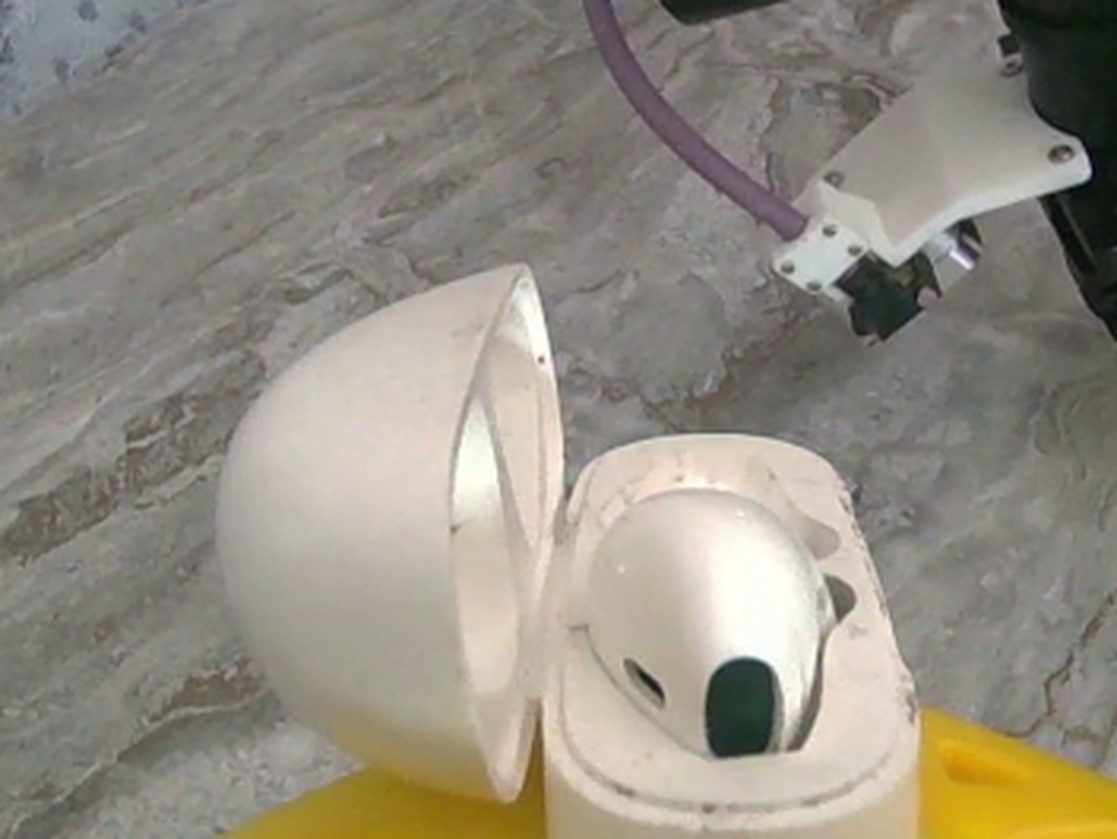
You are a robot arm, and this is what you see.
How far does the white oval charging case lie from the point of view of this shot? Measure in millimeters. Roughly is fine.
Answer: Depth: 58 millimeters.
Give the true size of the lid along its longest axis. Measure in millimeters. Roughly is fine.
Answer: It's about 24 millimeters long.
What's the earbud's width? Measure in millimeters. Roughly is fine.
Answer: 13 millimeters or so.
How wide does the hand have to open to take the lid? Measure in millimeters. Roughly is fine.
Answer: I'd estimate 17 millimeters.
